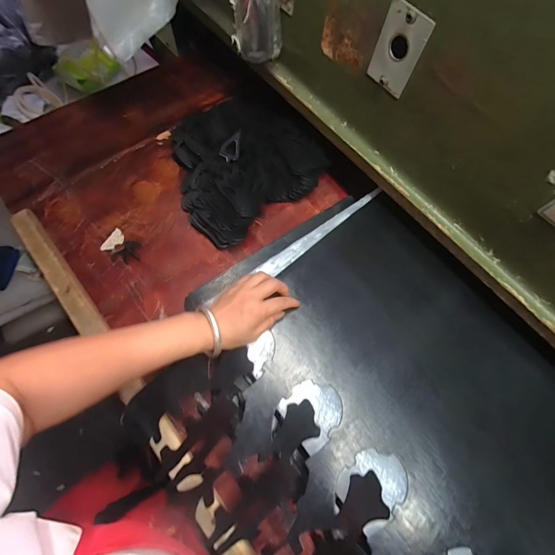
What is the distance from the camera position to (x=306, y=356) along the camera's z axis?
1.422 ft

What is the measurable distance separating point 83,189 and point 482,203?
659mm

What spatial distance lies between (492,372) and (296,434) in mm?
295

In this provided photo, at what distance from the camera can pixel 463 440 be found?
0.406m

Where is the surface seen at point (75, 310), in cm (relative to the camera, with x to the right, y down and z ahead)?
(-30.3, 5.0, 45.7)

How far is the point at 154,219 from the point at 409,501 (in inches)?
22.44

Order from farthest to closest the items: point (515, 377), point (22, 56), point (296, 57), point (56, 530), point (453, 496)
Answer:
point (22, 56) → point (296, 57) → point (515, 377) → point (453, 496) → point (56, 530)

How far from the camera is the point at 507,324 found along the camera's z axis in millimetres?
463

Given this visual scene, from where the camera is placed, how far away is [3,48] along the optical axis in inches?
29.89

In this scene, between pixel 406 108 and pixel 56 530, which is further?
pixel 406 108

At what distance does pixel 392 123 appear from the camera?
436 mm

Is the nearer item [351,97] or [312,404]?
[312,404]

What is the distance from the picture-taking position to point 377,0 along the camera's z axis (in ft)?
1.176

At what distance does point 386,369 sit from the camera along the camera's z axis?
1.414 feet

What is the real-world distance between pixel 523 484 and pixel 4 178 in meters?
0.951

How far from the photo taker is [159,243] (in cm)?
53.6

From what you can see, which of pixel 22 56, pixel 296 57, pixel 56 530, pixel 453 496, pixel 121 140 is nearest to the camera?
pixel 56 530

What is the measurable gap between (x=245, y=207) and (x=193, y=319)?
0.704ft

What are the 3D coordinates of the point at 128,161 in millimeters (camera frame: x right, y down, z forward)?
(-292, -227, 597)

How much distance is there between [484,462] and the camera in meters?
0.398

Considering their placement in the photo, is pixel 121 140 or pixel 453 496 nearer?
pixel 453 496

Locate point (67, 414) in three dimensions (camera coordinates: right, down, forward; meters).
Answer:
(-0.216, 0.141, 0.315)

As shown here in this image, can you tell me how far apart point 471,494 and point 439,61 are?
20.49 inches
